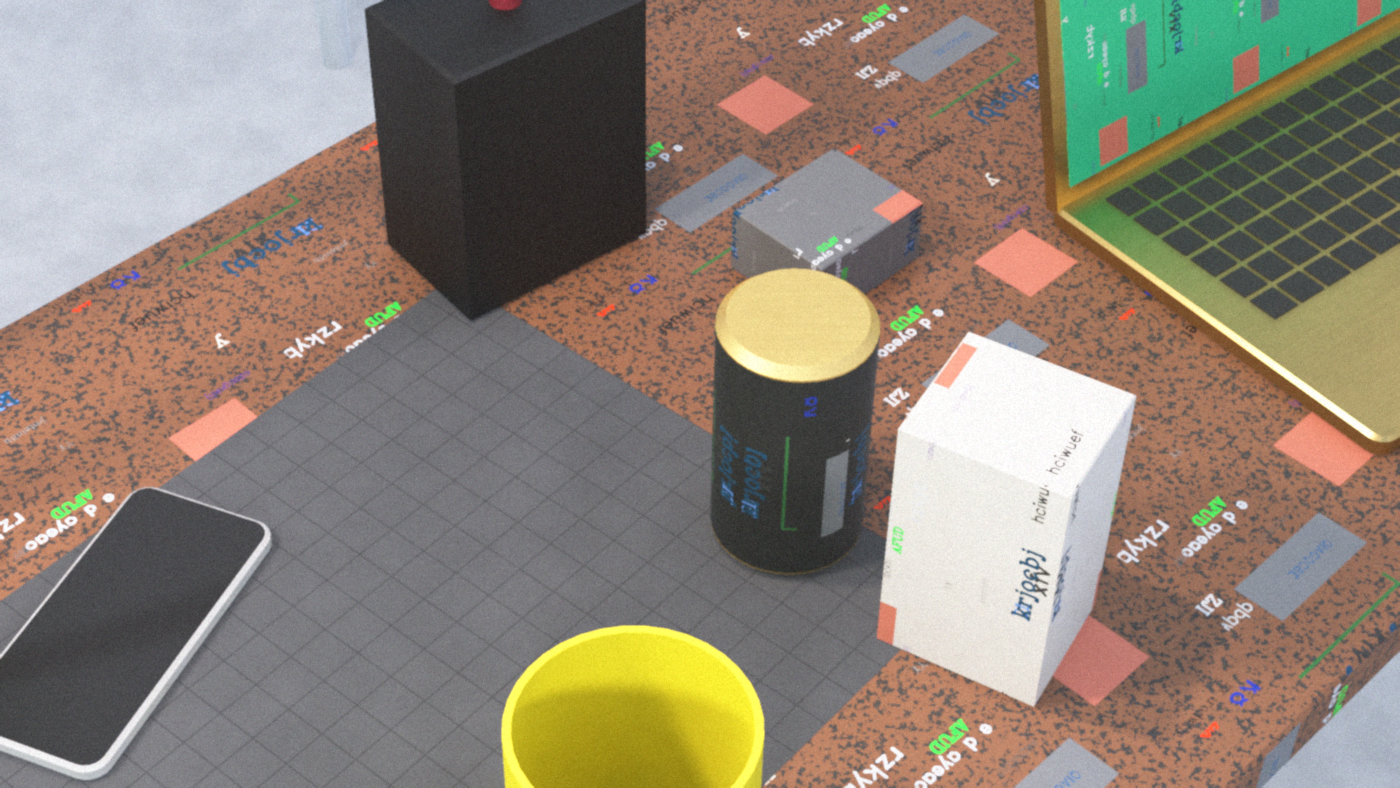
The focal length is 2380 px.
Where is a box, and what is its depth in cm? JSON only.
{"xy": [829, 224], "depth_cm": 112.6}
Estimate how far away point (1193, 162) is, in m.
1.20
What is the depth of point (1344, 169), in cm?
120.0
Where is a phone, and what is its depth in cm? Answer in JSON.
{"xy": [122, 629], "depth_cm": 97.8}
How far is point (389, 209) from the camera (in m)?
1.14
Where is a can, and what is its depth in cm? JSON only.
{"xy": [792, 419], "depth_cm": 94.6}
